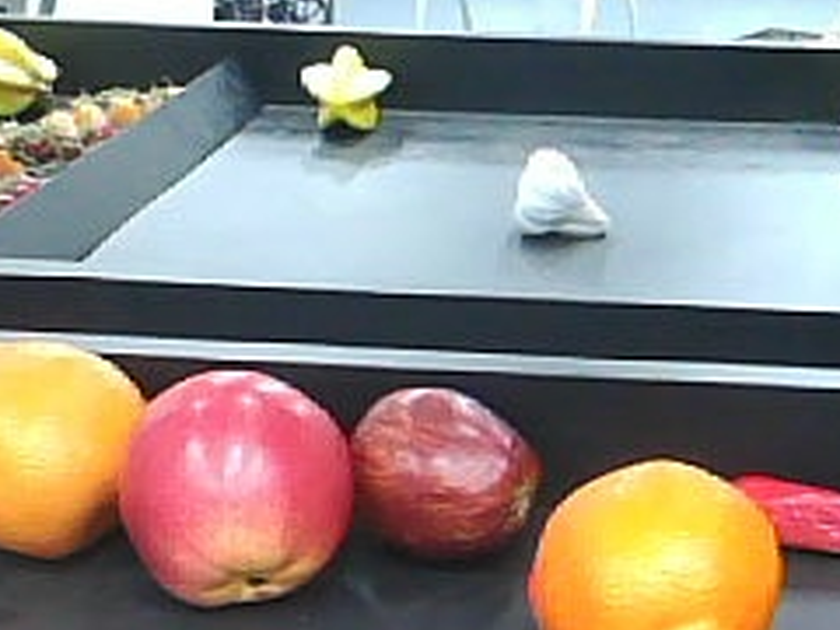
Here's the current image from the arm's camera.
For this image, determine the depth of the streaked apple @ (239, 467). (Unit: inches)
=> Roughly 26.6 inches
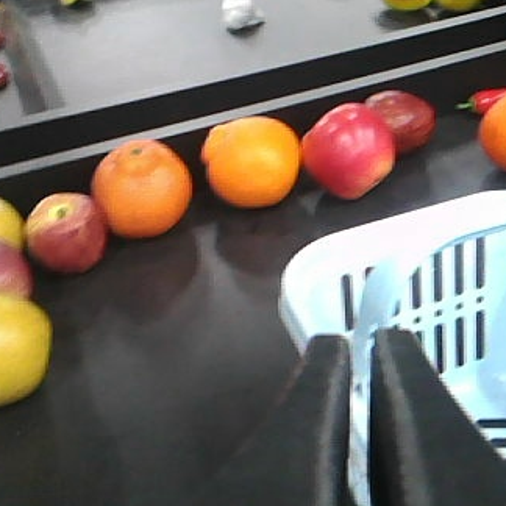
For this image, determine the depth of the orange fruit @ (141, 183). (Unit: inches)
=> Roughly 28.0 inches
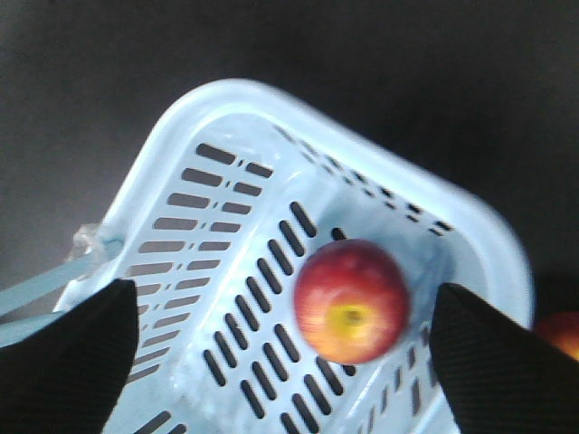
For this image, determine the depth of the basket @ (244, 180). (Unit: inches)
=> Roughly 11.7 inches
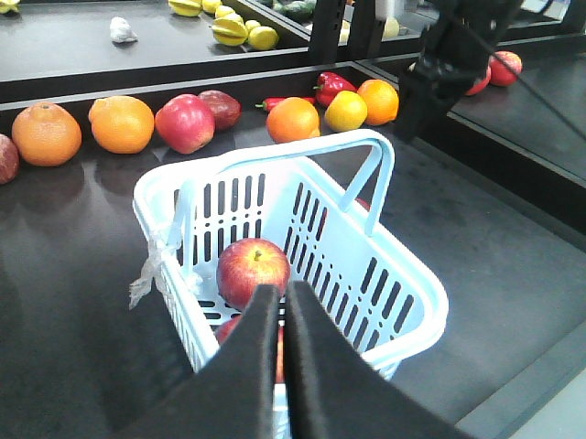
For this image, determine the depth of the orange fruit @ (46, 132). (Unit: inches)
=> Roughly 25.2 inches
